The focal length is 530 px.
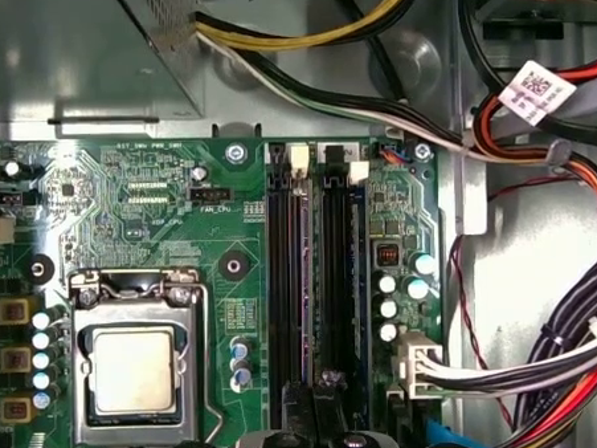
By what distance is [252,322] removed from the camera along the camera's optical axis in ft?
0.677

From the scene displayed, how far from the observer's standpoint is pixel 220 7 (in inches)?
8.37

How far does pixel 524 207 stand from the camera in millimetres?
228

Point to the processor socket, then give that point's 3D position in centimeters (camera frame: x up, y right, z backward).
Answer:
(137, 370), at (-5.5, -6.1, -19.8)

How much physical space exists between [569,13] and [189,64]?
15.1cm

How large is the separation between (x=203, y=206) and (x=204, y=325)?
0.151 feet

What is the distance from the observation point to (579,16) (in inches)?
8.22

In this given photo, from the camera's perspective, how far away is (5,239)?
0.194m

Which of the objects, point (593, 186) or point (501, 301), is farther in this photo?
point (501, 301)

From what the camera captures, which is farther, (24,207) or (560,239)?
(560,239)

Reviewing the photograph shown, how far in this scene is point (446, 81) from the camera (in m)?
0.218

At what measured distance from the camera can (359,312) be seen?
0.197 m

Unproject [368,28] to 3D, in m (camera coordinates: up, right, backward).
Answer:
(0.063, 0.023, -0.168)

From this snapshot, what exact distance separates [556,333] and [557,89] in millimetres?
80

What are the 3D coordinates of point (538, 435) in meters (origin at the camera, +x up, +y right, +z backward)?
(-0.063, 0.071, -0.160)

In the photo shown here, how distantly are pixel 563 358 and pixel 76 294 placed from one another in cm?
16.8

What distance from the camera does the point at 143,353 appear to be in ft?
0.649
